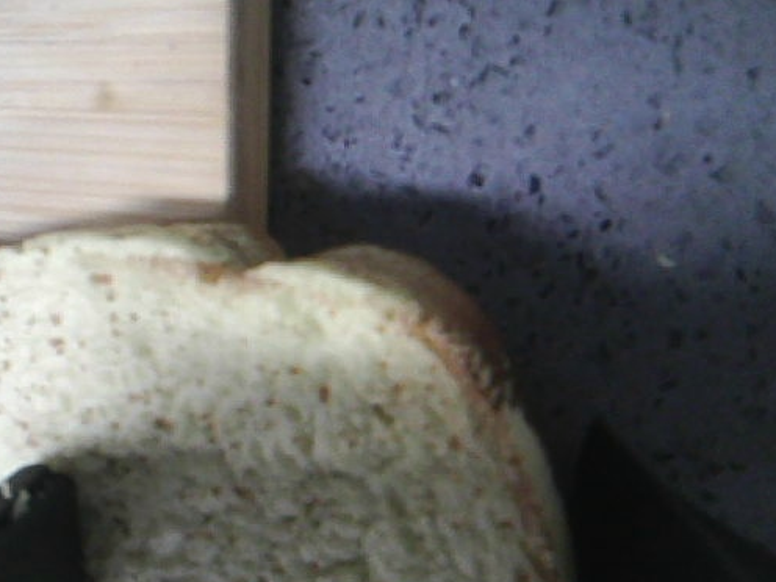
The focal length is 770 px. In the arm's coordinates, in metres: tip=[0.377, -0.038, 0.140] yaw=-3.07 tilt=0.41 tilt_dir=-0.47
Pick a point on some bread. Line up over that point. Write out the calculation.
Bread: pixel (301, 452)
Spot straight below the gripper: (321, 517)
Gap right in the picture ~ -0.002 m
Gap up in the picture ~ 0.011 m
Picture right, in the arm's axes = (cos(yaw), sin(yaw)) = (cos(-3.07), sin(-3.07)) = (-0.997, -0.072)
Picture up, in the arm's axes = (-sin(yaw), cos(yaw)) = (0.072, -0.997)
Move = gap right * picture right + gap up * picture up = -0.002 * (-0.997, -0.072) + 0.011 * (0.072, -0.997) = (0.003, -0.011) m
Goal = tip + move = (0.377, -0.038) + (0.003, -0.011) = (0.380, -0.049) m
Distance to move = sqrt(0.003**2 + (-0.011)**2) = 0.011 m
Lined up to begin with (within 0.02 m)? 0.011 < 0.02, so yes
